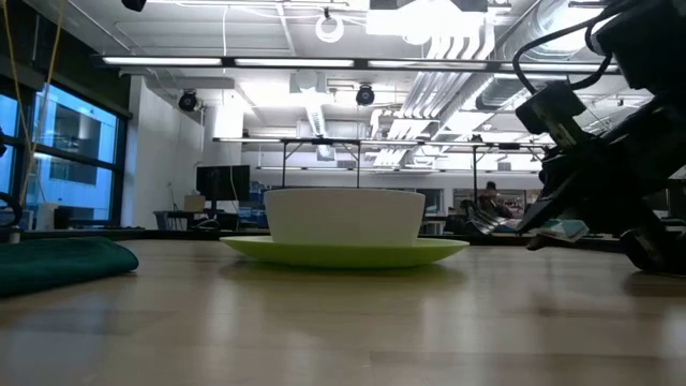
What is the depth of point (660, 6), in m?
0.262
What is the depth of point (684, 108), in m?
0.277
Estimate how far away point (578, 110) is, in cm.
27.0
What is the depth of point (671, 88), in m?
0.298
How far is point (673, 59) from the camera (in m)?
0.271
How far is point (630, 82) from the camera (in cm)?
30.4
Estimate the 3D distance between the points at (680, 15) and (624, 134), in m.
0.091
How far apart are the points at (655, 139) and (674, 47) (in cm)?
7.1
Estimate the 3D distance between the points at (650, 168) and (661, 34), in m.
0.103
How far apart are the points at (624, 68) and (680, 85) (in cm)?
4.6
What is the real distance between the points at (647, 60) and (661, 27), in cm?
2.4
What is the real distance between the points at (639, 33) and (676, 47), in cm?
2.8
